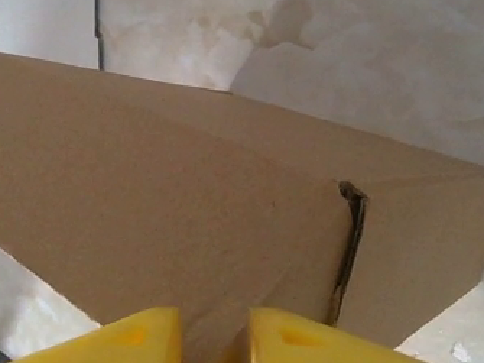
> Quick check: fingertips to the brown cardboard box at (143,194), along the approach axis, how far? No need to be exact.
About 0.05 m
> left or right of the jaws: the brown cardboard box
Left
